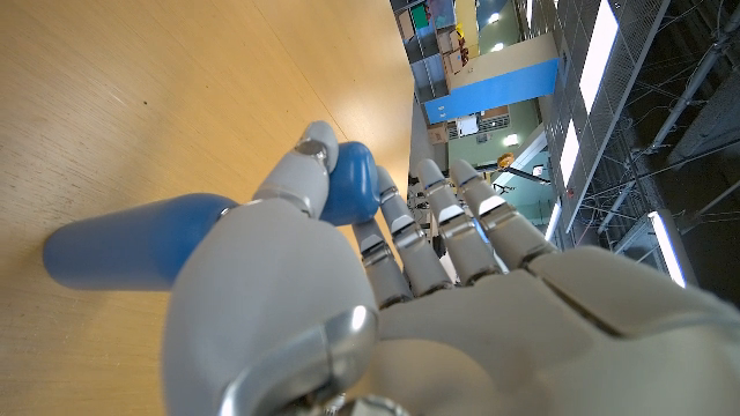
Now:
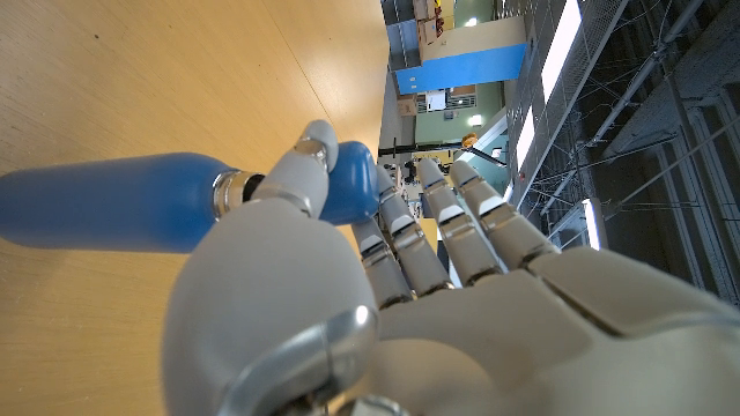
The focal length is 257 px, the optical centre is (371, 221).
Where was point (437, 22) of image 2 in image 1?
[462, 52]
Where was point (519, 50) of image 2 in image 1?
[551, 65]
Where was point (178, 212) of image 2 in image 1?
[184, 250]
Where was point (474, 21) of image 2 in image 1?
[500, 45]
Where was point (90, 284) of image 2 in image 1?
[129, 323]
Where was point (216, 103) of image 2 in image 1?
[247, 148]
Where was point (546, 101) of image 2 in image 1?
[588, 111]
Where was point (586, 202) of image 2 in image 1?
[653, 215]
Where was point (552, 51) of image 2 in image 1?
[588, 61]
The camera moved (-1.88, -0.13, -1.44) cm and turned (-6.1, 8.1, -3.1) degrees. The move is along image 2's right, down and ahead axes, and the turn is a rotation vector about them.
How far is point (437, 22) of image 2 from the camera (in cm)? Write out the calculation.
In image 1: (462, 52)
Lens distortion: small, but non-square pixels can throw off triangulation
Depth ~ 476.5 cm
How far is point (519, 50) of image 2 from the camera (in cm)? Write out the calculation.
In image 1: (551, 65)
Lens distortion: small, but non-square pixels can throw off triangulation
Depth ~ 483.5 cm
